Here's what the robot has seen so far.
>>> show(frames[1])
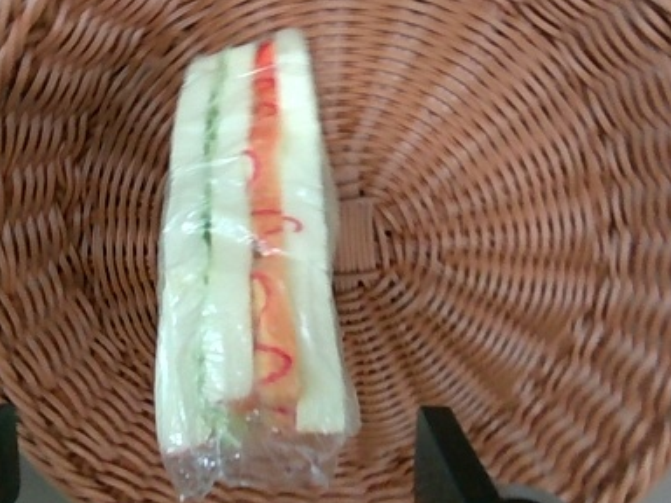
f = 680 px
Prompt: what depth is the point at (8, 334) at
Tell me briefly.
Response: Its depth is about 25.4 centimetres.

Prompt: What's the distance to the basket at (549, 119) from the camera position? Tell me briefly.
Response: About 27.0 centimetres from the camera.

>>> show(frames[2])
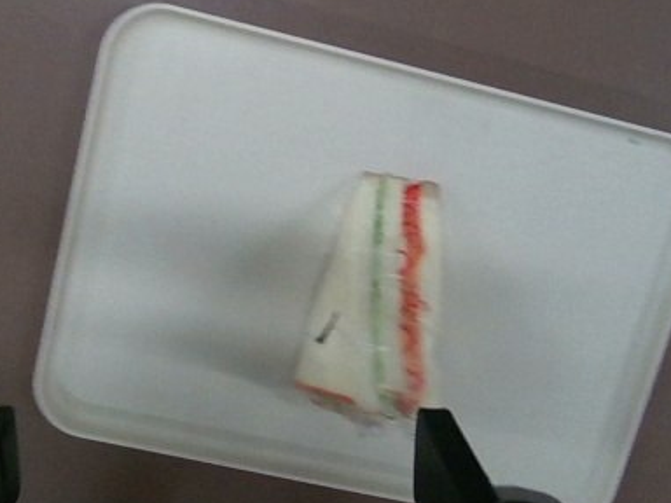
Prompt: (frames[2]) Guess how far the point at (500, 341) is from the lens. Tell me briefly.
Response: About 44.2 centimetres from the camera.

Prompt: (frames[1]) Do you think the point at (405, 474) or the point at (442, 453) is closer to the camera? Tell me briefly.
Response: The closer one is the point at (442, 453).

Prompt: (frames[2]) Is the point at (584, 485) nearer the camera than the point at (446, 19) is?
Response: No.

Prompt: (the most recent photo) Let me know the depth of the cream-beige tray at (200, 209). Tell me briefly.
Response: Somewhere near 39.8 centimetres.

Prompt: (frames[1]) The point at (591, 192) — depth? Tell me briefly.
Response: 27.9 centimetres, roughly.

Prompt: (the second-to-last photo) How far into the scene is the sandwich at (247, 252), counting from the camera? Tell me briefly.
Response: It's about 19.5 centimetres away.

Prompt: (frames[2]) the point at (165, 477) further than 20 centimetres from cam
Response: Yes.

